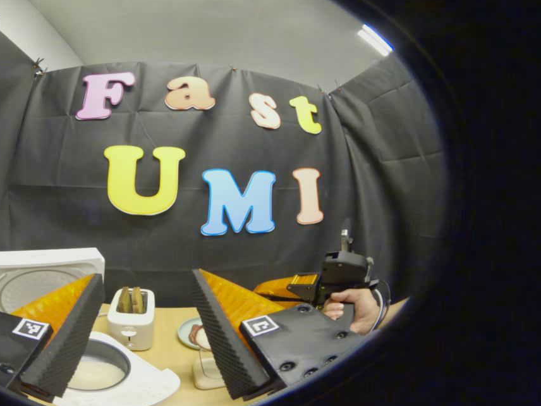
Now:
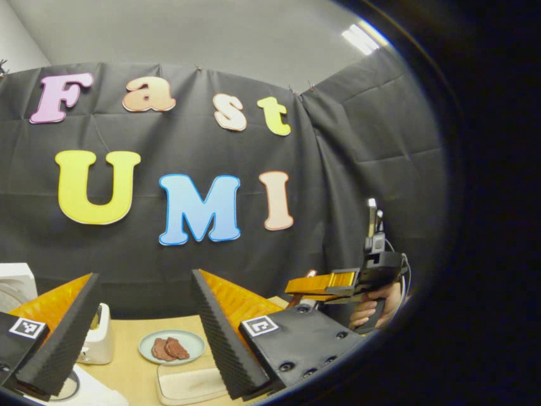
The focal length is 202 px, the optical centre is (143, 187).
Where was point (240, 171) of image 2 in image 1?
[275, 167]
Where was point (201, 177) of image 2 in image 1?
[240, 172]
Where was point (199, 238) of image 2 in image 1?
[237, 229]
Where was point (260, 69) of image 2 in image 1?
[288, 66]
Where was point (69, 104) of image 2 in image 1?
[113, 101]
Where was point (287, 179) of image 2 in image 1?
[318, 176]
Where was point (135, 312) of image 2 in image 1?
[179, 299]
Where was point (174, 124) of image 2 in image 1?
[214, 122]
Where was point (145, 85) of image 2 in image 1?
[184, 84]
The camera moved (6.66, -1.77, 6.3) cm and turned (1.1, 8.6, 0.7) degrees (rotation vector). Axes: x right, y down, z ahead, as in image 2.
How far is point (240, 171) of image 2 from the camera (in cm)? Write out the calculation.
In image 1: (275, 167)
Lens distortion: too large to triangulate
Estimated depth ≈ 87.6 cm
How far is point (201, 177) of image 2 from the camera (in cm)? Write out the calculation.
In image 1: (240, 172)
Lens distortion: too large to triangulate
Estimated depth ≈ 86.7 cm
